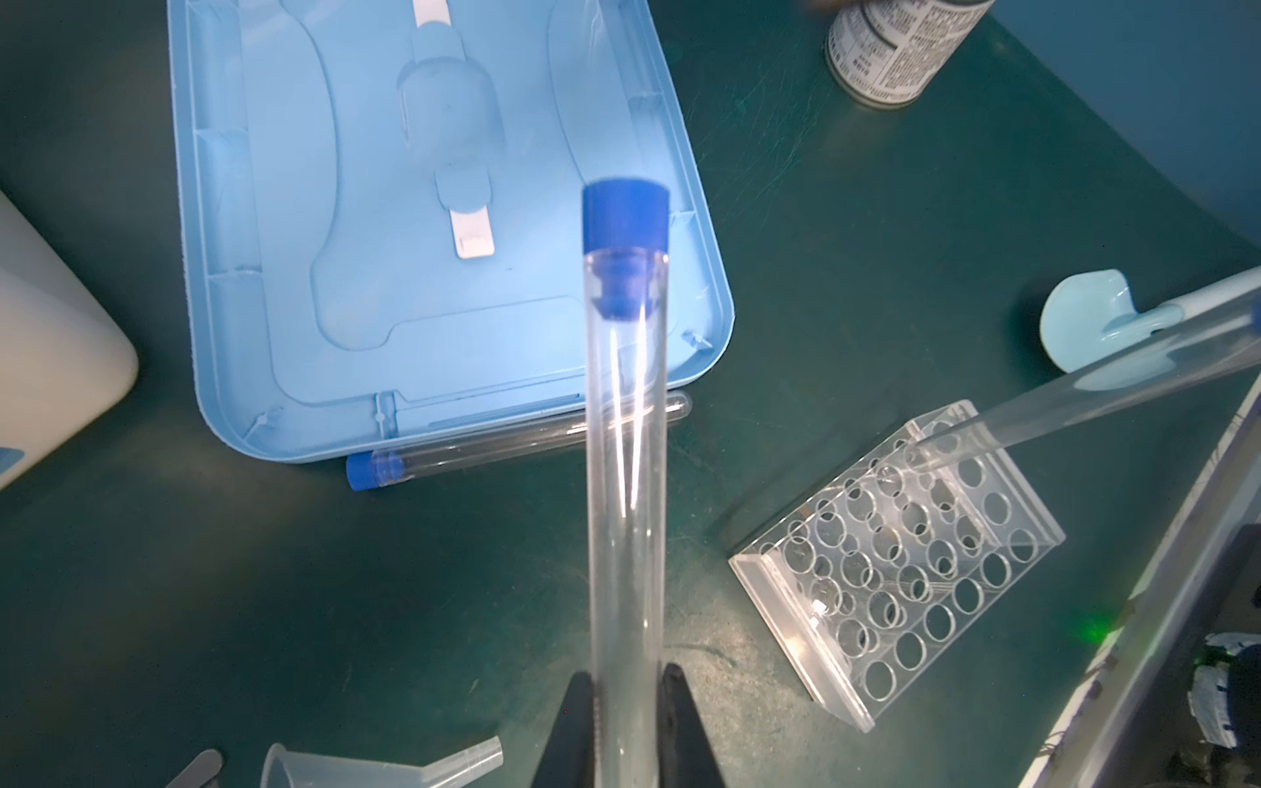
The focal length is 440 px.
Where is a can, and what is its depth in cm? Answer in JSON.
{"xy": [890, 44], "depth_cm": 25.4}
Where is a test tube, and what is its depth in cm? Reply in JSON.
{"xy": [624, 206], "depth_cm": 7.5}
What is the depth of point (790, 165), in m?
0.27
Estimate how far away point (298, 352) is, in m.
0.20
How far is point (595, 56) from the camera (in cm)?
25.9
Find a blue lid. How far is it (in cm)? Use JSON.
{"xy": [370, 340], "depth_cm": 21.0}
